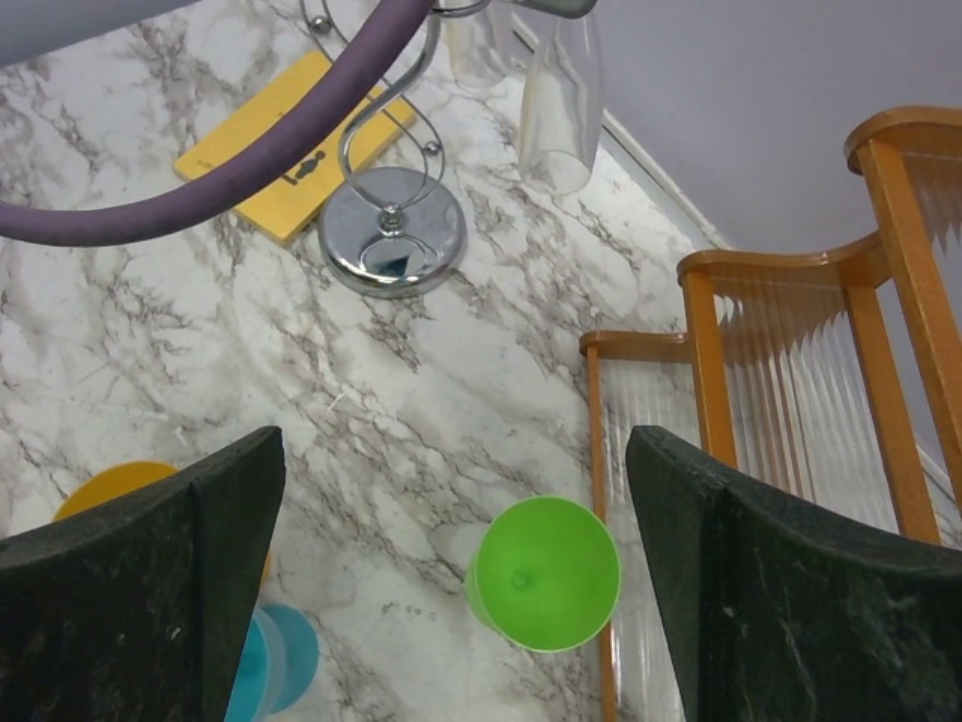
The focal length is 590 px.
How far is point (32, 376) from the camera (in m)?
0.511
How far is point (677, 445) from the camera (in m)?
0.123
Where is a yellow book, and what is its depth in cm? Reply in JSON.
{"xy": [286, 206], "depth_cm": 58.8}
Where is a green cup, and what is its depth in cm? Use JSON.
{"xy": [543, 585], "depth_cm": 39.8}
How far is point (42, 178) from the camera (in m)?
0.590
